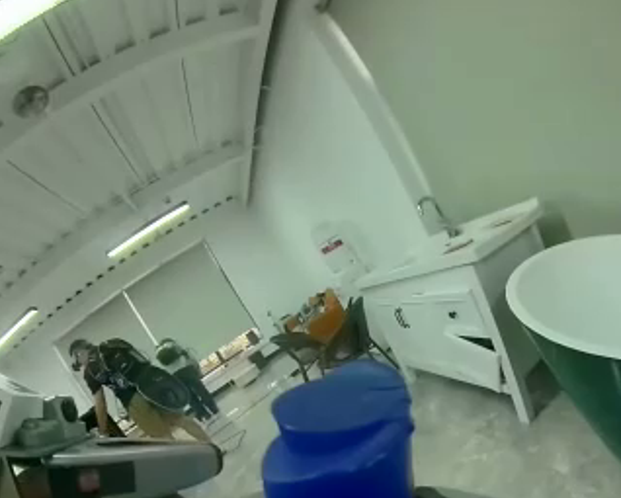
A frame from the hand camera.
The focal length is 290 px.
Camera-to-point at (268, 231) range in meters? Somewhere near 5.04 m.
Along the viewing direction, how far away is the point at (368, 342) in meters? 1.85 m or so.
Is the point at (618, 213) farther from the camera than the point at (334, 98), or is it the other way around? The more distant is the point at (334, 98).
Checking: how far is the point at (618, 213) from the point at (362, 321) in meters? About 1.51 m, straight-line.
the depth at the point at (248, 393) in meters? I'd estimate 3.74 m.
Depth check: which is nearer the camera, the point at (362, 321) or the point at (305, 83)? Should be the point at (362, 321).
